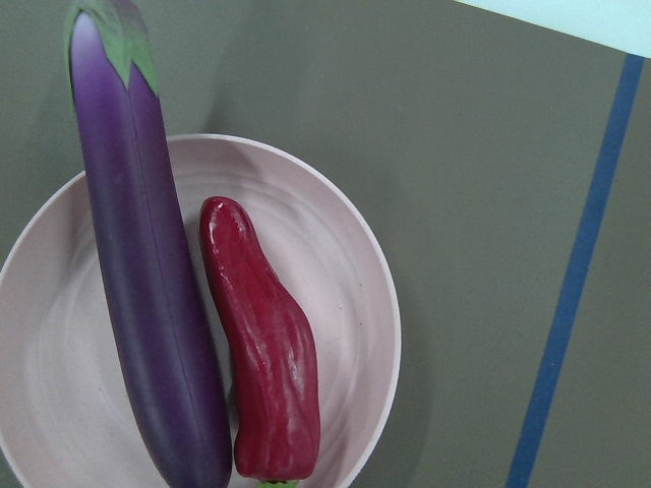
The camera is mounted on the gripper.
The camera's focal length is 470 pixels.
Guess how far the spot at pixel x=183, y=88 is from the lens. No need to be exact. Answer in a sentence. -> The spot at pixel x=183, y=88 is at a depth of 0.28 m.
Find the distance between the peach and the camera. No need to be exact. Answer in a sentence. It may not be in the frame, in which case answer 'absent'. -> absent
